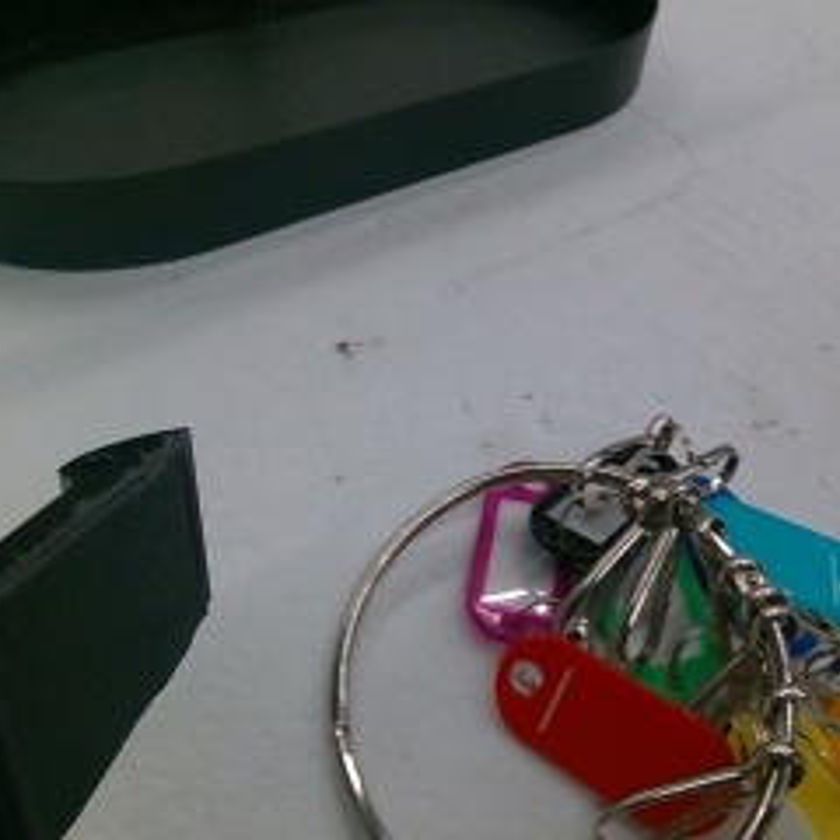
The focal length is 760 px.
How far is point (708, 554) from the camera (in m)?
0.15
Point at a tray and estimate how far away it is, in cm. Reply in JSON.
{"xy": [89, 131], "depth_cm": 26.4}
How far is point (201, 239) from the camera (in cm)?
22.5
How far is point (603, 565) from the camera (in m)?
0.15
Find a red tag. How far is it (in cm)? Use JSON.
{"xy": [628, 743], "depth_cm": 13.7}
